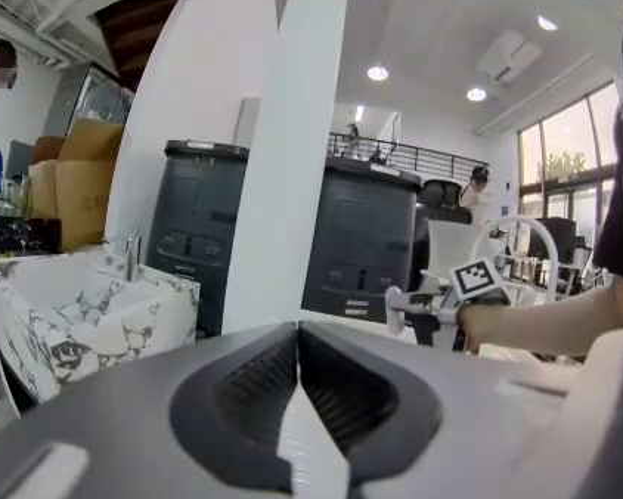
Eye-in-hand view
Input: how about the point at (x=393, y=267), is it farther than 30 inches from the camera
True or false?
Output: true
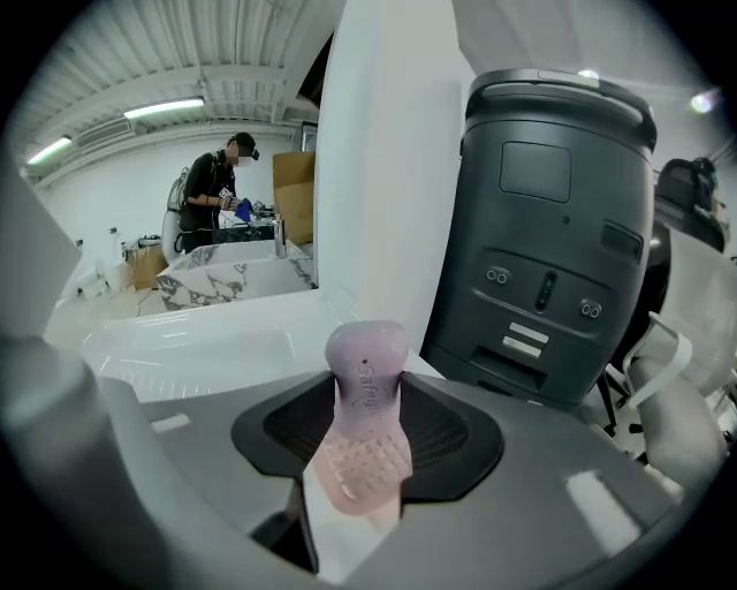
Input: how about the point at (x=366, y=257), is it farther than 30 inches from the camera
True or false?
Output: false
